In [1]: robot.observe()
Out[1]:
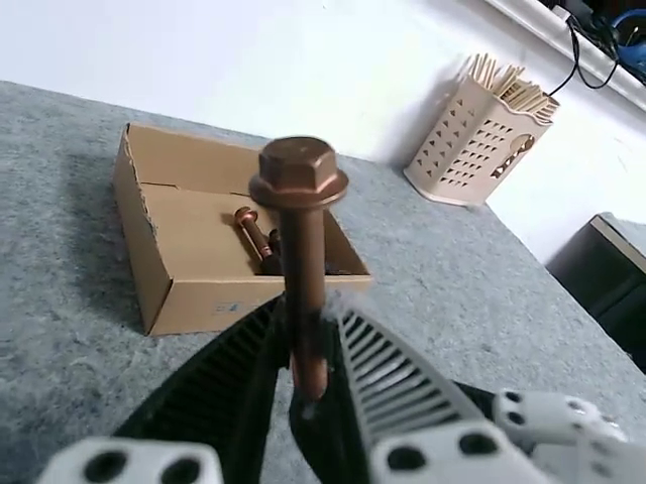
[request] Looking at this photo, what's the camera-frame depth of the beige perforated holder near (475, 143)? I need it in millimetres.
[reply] 600
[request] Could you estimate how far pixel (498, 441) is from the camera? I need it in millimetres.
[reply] 77
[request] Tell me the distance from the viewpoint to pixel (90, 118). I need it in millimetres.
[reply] 405
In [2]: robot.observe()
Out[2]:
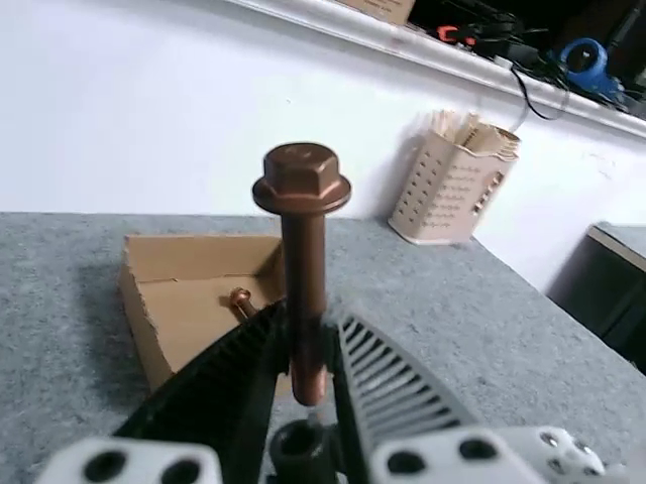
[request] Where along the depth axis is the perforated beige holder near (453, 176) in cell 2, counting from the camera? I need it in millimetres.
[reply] 637
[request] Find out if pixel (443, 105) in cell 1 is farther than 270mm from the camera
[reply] yes
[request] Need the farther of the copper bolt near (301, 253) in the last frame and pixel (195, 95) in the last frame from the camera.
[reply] pixel (195, 95) in the last frame
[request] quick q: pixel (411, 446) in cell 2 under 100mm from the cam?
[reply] yes
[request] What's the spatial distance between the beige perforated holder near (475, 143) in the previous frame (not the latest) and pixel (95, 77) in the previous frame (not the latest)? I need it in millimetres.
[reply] 446
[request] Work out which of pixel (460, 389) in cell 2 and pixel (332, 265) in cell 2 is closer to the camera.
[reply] pixel (460, 389) in cell 2
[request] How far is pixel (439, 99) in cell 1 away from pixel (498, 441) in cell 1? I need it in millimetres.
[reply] 609
